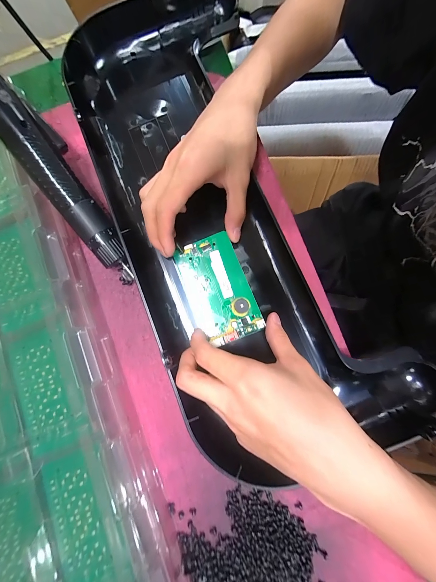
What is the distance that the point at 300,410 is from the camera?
0.15 metres

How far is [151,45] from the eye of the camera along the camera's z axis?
0.919ft

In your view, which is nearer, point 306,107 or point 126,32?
point 126,32

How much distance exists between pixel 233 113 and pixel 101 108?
0.616 feet

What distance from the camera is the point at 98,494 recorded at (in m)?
0.20

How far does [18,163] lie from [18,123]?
0.03 metres

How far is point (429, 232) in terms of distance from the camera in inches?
10.27

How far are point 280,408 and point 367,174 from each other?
55.3 cm

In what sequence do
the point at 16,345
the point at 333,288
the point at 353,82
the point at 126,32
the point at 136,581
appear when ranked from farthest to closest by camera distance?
the point at 353,82 > the point at 333,288 > the point at 126,32 > the point at 16,345 > the point at 136,581

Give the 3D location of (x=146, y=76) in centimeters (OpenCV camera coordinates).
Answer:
(-8.8, -26.3, 28.9)

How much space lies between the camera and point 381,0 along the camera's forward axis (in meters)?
0.21

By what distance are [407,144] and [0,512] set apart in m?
0.57

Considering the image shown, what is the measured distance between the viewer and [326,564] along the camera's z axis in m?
0.20

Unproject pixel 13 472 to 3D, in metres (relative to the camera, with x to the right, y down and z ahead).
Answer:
(-0.183, 0.162, 0.211)

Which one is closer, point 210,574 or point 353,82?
point 210,574

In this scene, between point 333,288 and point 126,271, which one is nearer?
point 126,271

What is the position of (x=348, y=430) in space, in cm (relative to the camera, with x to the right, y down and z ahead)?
(8.2, 8.8, 14.9)

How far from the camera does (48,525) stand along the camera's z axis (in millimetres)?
202

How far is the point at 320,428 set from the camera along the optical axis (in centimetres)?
14.7

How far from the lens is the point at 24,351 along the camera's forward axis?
0.23 m

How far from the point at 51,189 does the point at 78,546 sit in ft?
1.01

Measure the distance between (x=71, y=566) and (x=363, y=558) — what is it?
244 millimetres

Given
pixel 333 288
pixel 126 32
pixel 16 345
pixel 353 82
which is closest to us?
pixel 16 345
